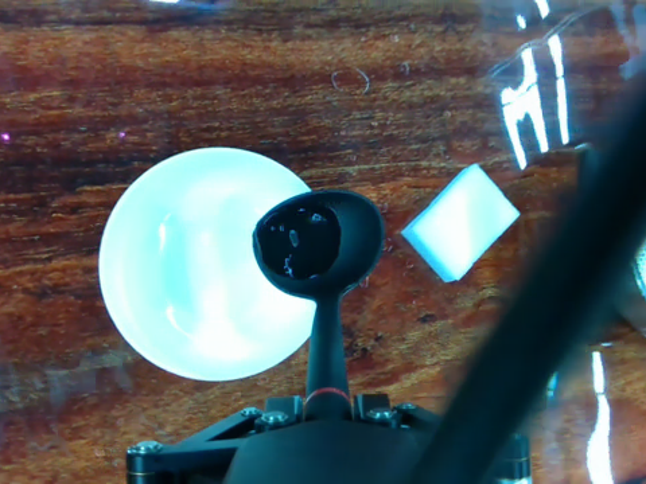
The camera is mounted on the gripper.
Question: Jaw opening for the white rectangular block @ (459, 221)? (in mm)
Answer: 74

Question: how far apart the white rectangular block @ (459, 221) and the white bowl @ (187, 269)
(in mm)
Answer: 266

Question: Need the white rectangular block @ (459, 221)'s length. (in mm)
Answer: 107

